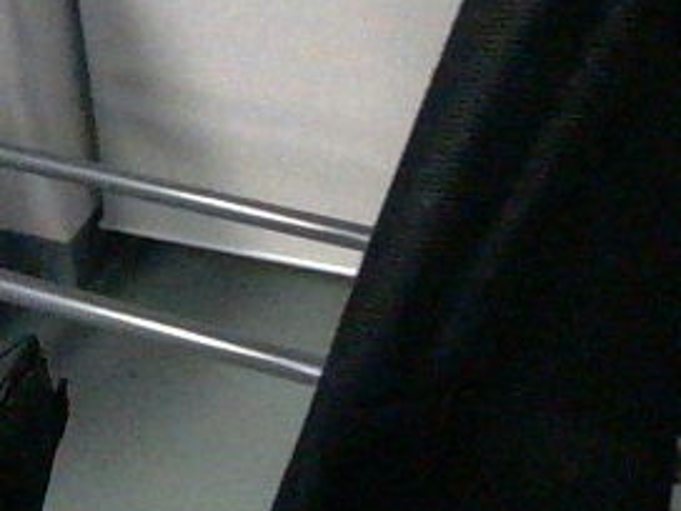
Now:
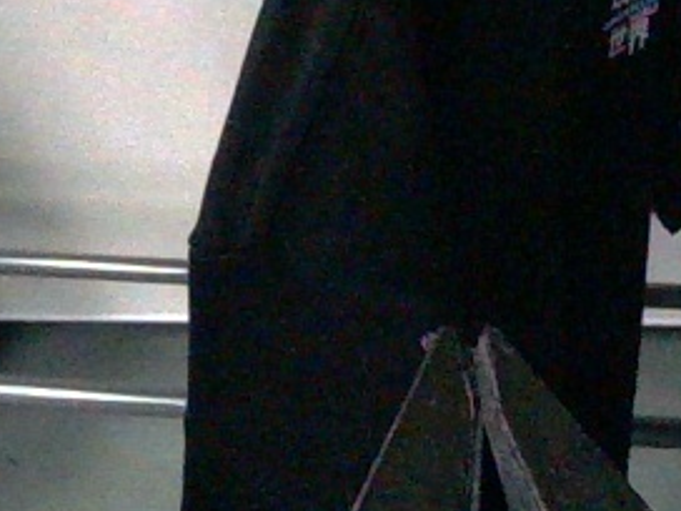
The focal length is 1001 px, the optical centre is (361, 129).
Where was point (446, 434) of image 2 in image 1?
on the gripper
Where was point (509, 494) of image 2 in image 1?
on the gripper
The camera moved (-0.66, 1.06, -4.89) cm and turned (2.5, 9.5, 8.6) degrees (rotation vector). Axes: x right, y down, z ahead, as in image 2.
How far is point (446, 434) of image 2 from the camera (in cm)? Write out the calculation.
In image 1: it moves with the camera, so can't triangulate
Depth ≈ 8.0 cm
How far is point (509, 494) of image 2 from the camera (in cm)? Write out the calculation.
In image 1: it moves with the camera, so can't triangulate
Depth ≈ 7.8 cm
